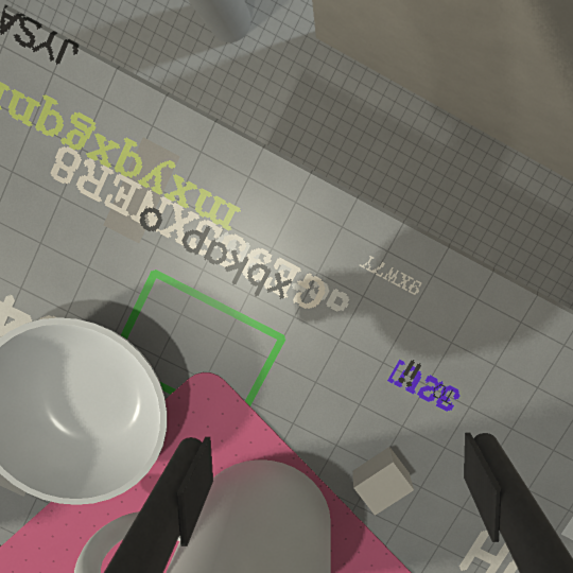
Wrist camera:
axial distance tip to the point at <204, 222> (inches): 5.1
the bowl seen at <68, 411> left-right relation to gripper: left
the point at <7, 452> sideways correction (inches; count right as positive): -6.2
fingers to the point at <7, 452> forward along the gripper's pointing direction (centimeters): 10.6
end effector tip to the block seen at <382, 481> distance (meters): 0.135
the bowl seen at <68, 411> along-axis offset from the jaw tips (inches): 4.8
